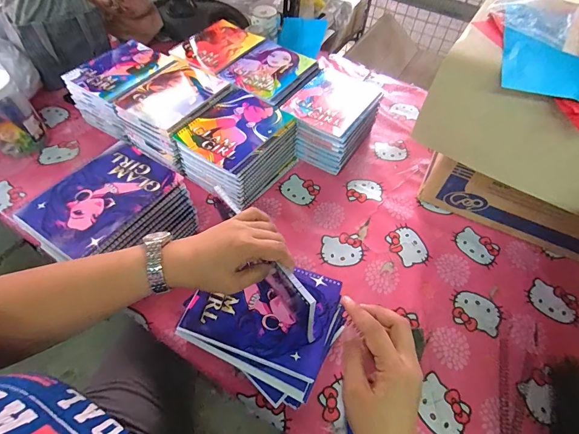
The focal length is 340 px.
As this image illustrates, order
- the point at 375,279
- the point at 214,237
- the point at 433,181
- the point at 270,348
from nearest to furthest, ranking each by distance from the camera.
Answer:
the point at 214,237
the point at 270,348
the point at 375,279
the point at 433,181

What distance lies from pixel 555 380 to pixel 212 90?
2.645ft

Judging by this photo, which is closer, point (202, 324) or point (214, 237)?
point (214, 237)

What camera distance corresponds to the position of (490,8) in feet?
1.90

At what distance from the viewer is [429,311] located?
59.5 centimetres

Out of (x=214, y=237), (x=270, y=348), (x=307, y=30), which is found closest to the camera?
(x=214, y=237)

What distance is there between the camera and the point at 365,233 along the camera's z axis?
0.68 meters

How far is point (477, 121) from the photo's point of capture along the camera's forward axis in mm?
518

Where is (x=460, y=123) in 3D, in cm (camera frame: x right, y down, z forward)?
(26.4, -14.5, 53.2)

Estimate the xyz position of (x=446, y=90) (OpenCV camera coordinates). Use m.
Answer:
(0.238, -0.191, 0.521)

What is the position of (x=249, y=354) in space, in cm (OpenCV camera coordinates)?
(-5.3, 18.4, 45.8)

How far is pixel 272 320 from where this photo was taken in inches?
19.21

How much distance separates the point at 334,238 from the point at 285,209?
0.392 feet

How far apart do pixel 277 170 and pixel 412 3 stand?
144.2 centimetres

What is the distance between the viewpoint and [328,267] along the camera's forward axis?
0.64 meters

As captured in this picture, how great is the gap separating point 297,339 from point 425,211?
16.18 inches

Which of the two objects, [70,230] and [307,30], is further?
[307,30]

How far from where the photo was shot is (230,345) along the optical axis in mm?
464

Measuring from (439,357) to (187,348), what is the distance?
15.86 inches

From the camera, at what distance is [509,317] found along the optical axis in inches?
23.33

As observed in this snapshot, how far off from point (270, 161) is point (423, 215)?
0.34m

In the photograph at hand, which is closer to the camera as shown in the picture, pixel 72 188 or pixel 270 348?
pixel 270 348

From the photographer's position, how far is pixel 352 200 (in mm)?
731
